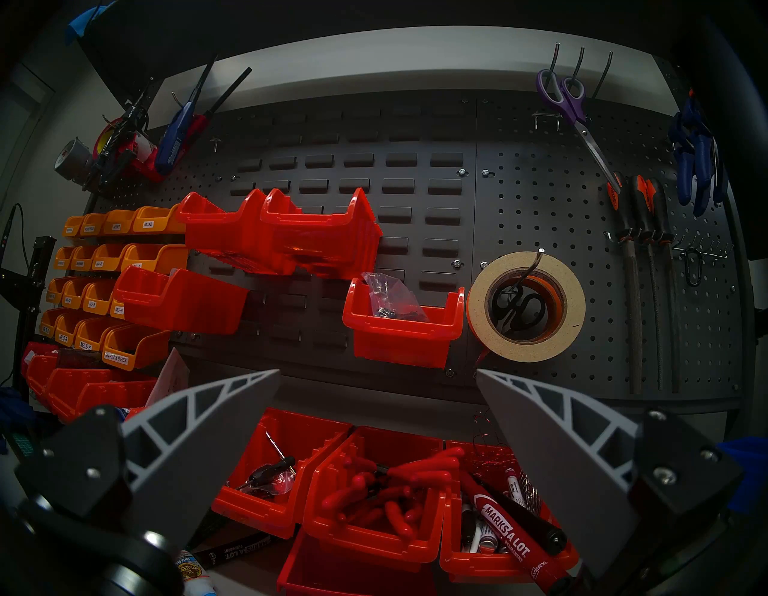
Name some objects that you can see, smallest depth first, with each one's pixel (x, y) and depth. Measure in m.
1. red plastic bin: [460, 567], 0.174 m
2. red plastic bin: [379, 544], 0.191 m
3. red plastic bin: [308, 570], 0.216 m
4. red plastic bin: [412, 343], 0.253 m
5. masking tape roll: [562, 294], 0.280 m
6. red plastic bin: [345, 245], 0.304 m
7. clear plastic bag: [390, 298], 0.304 m
8. red plastic bin: [239, 239], 0.316 m
9. red plastic bin: [185, 300], 0.338 m
10. purple handled scissors: [569, 92], 0.346 m
11. red plastic bin: [310, 440], 0.370 m
12. yellow plastic bin: [161, 259], 0.434 m
13. yellow plastic bin: [148, 219], 0.450 m
14. yellow plastic bin: [108, 257], 0.452 m
15. yellow plastic bin: [129, 347], 0.455 m
16. yellow plastic bin: [97, 295], 0.469 m
17. yellow plastic bin: [116, 221], 0.472 m

